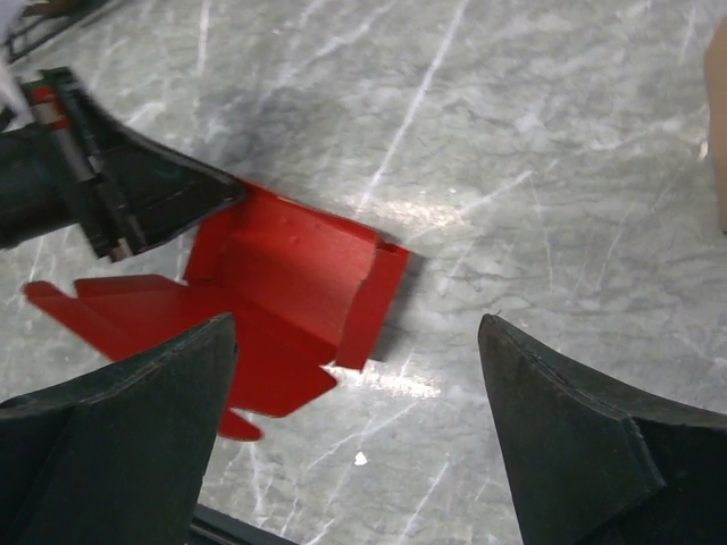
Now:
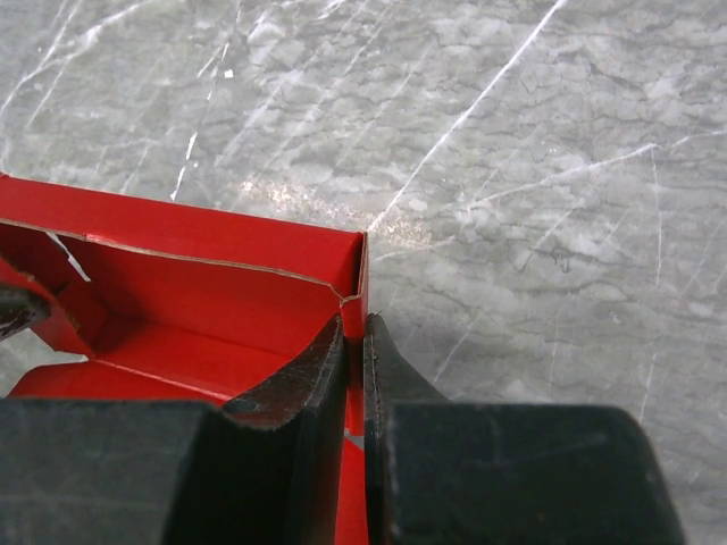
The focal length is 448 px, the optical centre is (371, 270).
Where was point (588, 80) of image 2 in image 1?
[470, 125]
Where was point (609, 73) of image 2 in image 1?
[484, 116]
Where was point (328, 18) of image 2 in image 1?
[261, 112]
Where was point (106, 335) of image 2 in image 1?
moved
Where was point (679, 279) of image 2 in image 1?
[569, 282]
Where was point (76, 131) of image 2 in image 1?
hidden
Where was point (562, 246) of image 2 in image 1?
[472, 270]
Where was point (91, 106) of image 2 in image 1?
hidden
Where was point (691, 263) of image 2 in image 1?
[576, 267]
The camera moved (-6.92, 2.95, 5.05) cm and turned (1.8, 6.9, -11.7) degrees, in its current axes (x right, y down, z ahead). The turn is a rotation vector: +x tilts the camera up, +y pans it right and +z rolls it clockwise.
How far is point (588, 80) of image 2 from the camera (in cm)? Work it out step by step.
Same point in image 1: (470, 125)
Lens distortion: small
Corrected for the turn = (470, 125) rotated by (-1.8, -6.9, 11.7) degrees = (439, 160)
Parallax in x = 439 - 588 = -149 px
Pixels from centre = 439 - 371 = 68 px
Depth = (focal length · move right - pixels from centre · move ahead) / parallax = (448 · (-6.92) - 68 · 5.05) / (-149) = (-3100.16 - 343.4) / (-149) = -3443.56 / (-149) = 23.1 cm
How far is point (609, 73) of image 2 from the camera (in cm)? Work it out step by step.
Same point in image 1: (484, 116)
Lens distortion: small
Corrected for the turn = (484, 116) rotated by (-1.8, -6.9, 11.7) degrees = (454, 155)
Parallax in x = 454 - 609 = -155 px
Pixels from centre = 454 - 371 = 83 px
Depth = (focal length · move right - pixels from centre · move ahead) / parallax = (448 · (-6.92) - 83 · 5.05) / (-155) = (-3100.16 - 419.15) / (-155) = -3519.31 / (-155) = 22.7 cm
